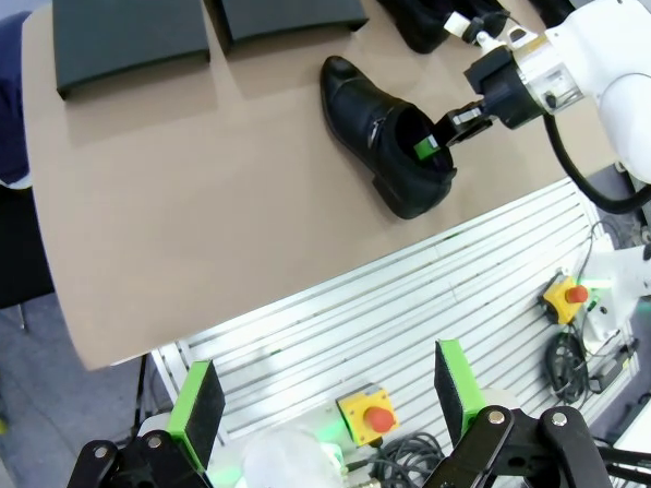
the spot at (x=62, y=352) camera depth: 1.160 meters
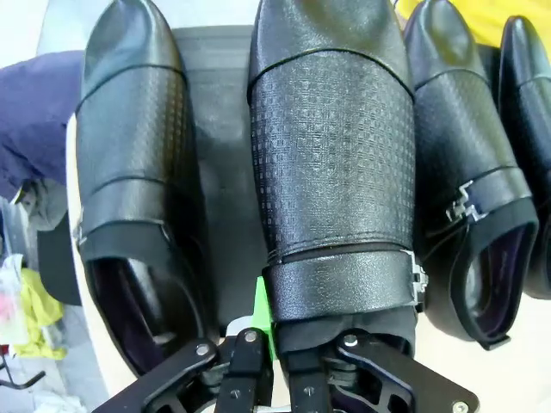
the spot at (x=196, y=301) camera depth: 0.157 meters
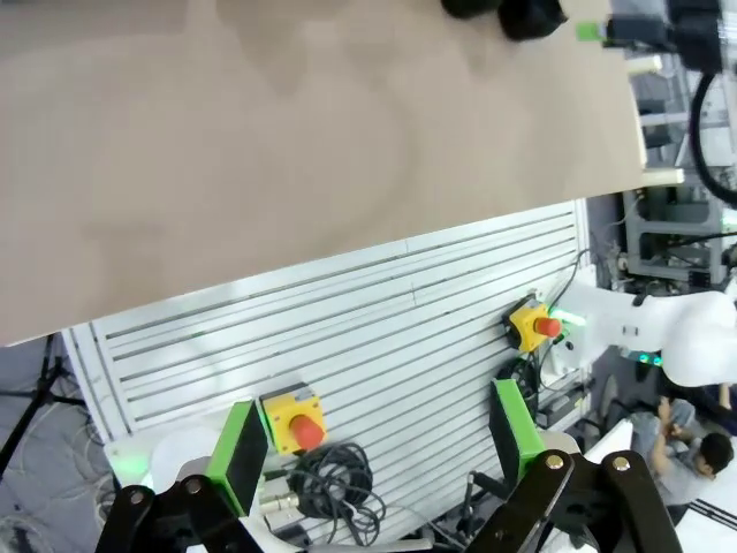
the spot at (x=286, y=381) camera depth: 0.601 meters
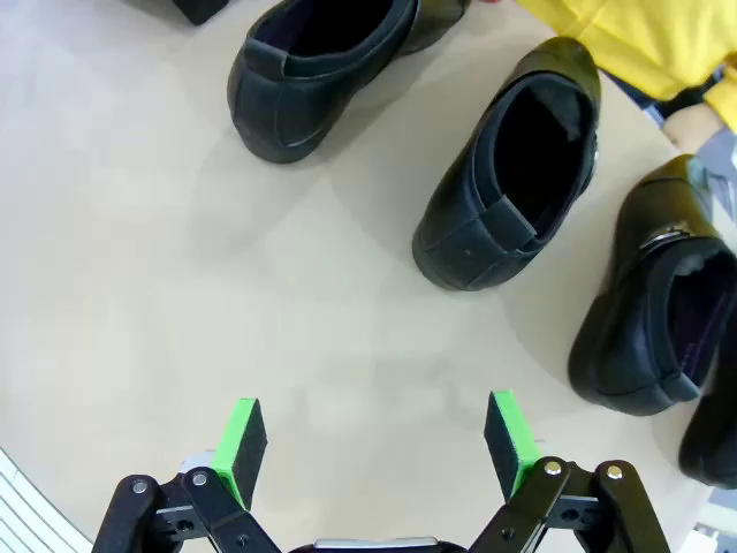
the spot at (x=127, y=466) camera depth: 0.227 meters
